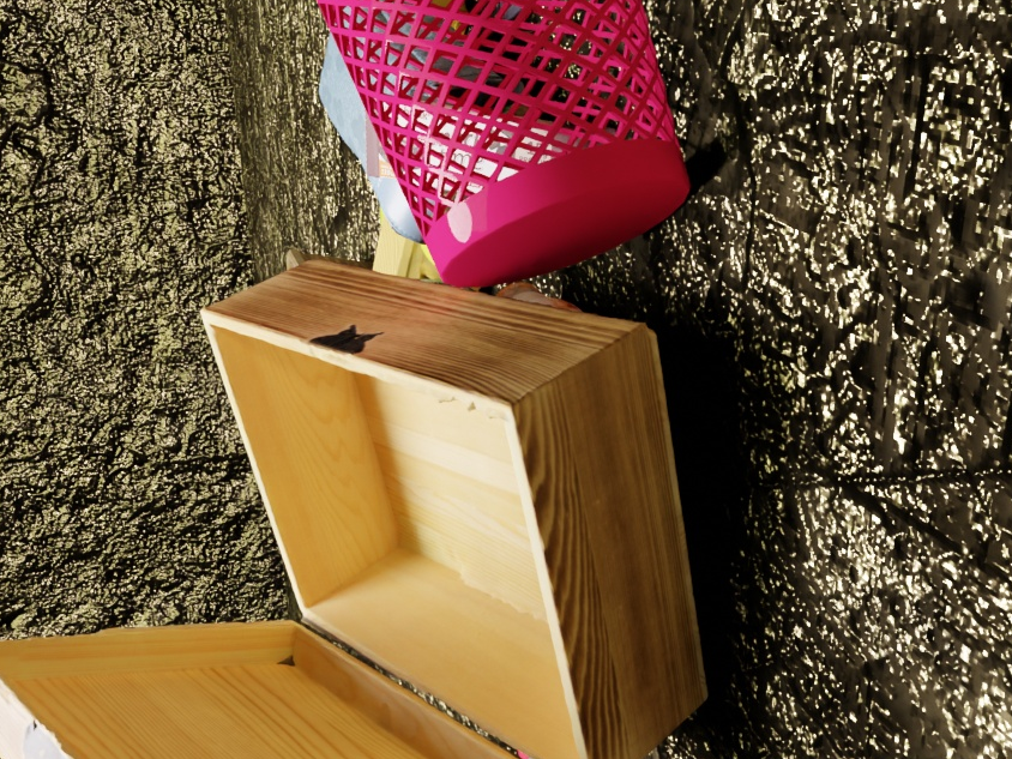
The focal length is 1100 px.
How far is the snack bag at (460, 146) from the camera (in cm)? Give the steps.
Opposite edges: (344, 138), (617, 129)
Actual size: about 16.0 cm
Apparent size = sqrt((617 - 344)^2 + (138 - 129)^2) = 273 px
Distance = focal length * actual size / apparent size = 1100 * 16.0 / 273 = 64.5 cm
